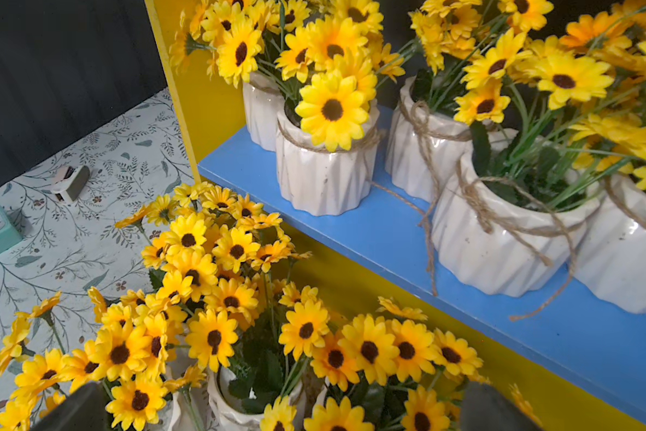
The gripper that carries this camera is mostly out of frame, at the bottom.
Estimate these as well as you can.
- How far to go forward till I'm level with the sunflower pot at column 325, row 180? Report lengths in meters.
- 0.22 m.
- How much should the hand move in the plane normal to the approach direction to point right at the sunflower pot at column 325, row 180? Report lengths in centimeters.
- Right 3 cm, then down 4 cm.
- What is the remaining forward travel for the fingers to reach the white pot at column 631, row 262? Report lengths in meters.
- 0.14 m.
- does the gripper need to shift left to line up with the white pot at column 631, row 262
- No.
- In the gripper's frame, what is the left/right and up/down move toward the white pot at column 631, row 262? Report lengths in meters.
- Right 0.22 m, then down 0.06 m.
